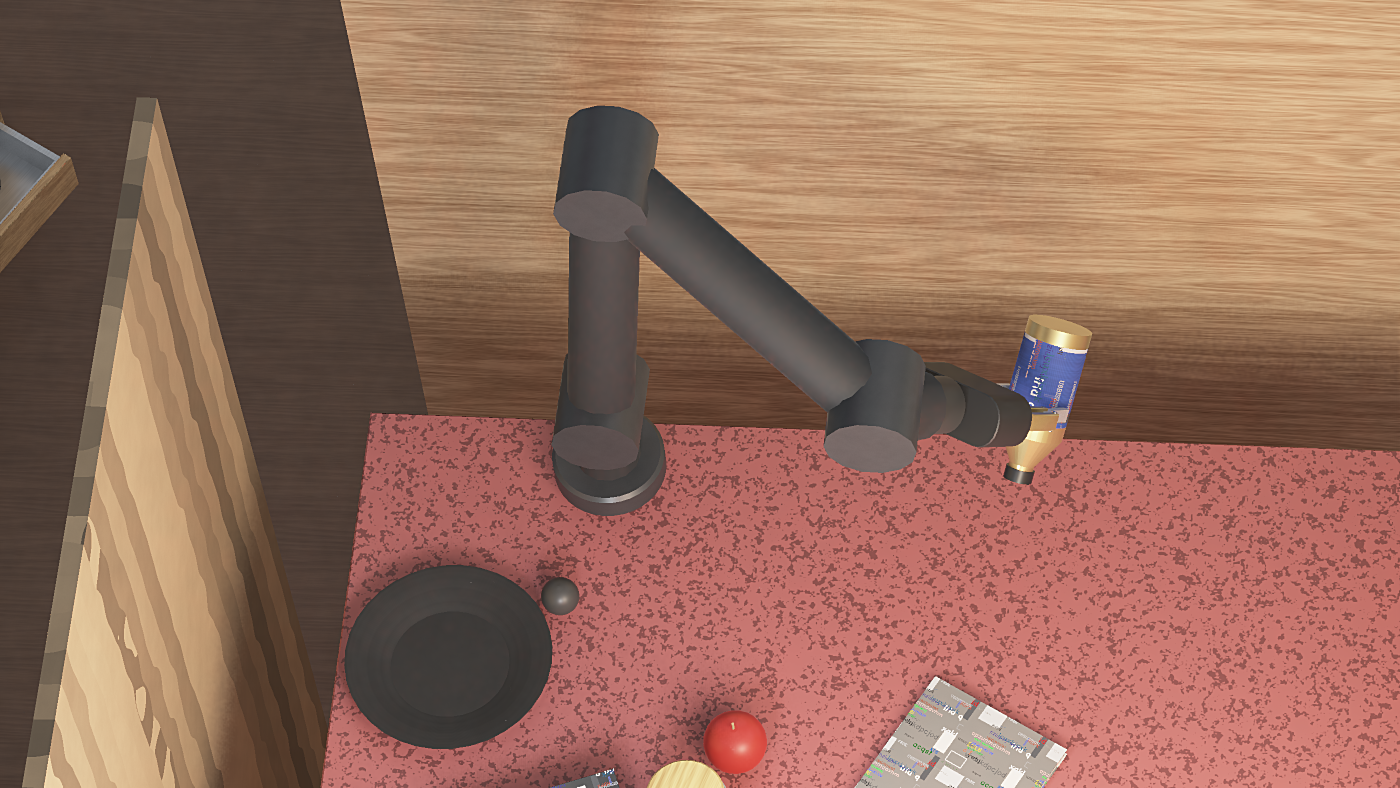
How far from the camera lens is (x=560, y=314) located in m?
5.817

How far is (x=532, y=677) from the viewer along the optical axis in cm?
535.6

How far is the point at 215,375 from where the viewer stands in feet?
17.843

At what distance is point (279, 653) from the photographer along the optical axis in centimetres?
587.4

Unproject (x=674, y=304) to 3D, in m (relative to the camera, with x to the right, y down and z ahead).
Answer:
(-0.028, -0.099, 5.779)

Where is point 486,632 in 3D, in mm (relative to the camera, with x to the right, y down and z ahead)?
(-220, 246, 5399)

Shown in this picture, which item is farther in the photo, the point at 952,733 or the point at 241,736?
the point at 241,736

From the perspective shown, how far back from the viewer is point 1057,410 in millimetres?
5240

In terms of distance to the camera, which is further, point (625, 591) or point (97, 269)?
point (97, 269)

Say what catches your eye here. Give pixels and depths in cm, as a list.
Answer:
- bottle (1045, 385): 524.7 cm
- ball (560, 596): 537.8 cm

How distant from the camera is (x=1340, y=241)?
18.243 ft

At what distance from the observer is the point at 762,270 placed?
5024 mm

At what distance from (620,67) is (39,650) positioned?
141.5cm

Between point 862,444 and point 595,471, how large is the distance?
472mm

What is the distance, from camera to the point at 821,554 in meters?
5.426

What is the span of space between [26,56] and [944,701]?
207.8cm

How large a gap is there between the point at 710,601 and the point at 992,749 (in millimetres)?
342

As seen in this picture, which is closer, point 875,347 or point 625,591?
point 875,347
